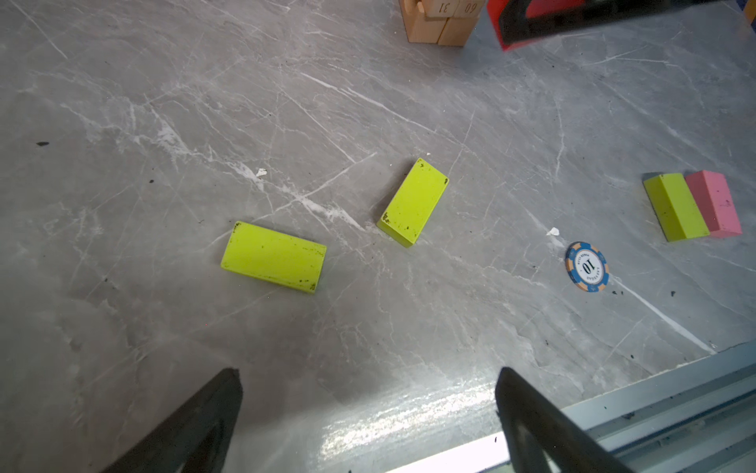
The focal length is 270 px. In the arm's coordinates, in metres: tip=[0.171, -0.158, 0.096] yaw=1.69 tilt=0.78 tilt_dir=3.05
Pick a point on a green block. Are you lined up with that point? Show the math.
Green block: at (674, 207)
Going straight down, the gripper lands at: (339, 354)
Gap right in the image ≈ 0.308 m
Gap up in the image ≈ 0.109 m
Image right, in the arm's axes = (cos(yaw), sin(yaw)) = (cos(1.69), sin(1.69)) = (-0.119, 0.993)
Image up, in the arm's axes = (-sin(yaw), cos(yaw)) = (-0.993, -0.119)
Move = gap right × image right + gap up × image up = 0.308 × (-0.119, 0.993) + 0.109 × (-0.993, -0.119) = (-0.145, 0.293) m
New position = tip + move = (0.171, -0.158) + (-0.145, 0.293) = (0.026, 0.135) m
Distance to move = √((-0.145)² + 0.293²) = 0.327 m
Lined up (within 0.02 m)? 0.327 ≥ 0.02, so no
